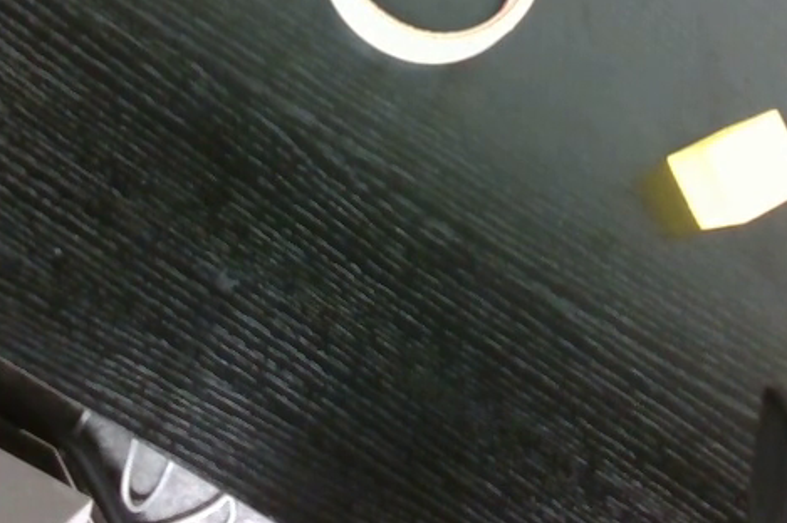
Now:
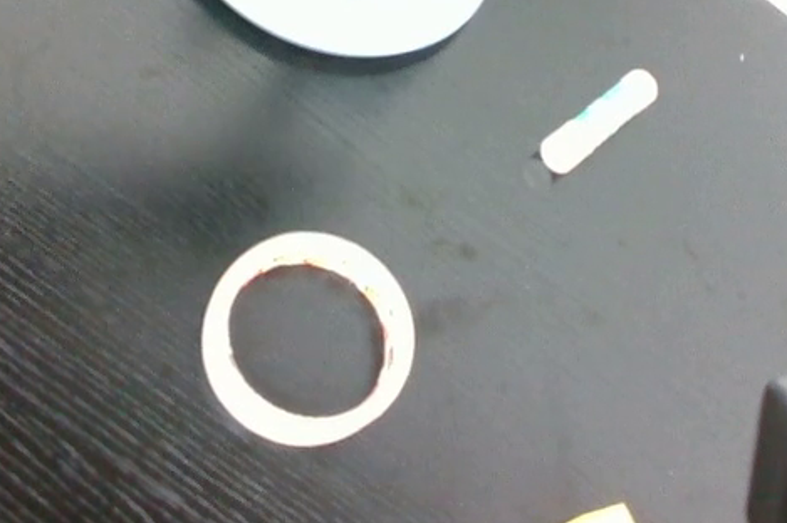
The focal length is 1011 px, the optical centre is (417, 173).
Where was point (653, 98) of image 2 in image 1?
out of view
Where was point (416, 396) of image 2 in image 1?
[550, 11]
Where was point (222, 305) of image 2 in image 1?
out of view
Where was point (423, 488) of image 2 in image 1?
[559, 104]
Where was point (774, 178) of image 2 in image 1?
out of view
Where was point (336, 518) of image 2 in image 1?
[471, 134]
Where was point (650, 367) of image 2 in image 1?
out of view
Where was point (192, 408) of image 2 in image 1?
[315, 28]
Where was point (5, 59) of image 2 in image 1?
out of view
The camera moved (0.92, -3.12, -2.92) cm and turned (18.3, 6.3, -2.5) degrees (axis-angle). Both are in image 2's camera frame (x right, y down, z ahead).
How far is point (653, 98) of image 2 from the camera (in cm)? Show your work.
Same point in image 1: out of view, so can't triangulate
Depth by eye: about 59.7 cm
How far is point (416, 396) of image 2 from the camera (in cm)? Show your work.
Same point in image 1: (550, 11)
Lens distortion: small
Corrected for the turn = (550, 11) rotated by (-18.3, -6.3, 2.5) degrees = (437, 340)
Parallax in y = 340 - 396 = -56 px
Pixels from centre = 340 - 173 = 167 px
Depth = (focal length * move down - pixels from centre * move ahead) / parallax = (1011 * (-3.12) - 167 * (-2.92)) / (-56) = (-3154.32 - (-487.64)) / (-56) = -2666.68 / (-56) = 47.6 cm
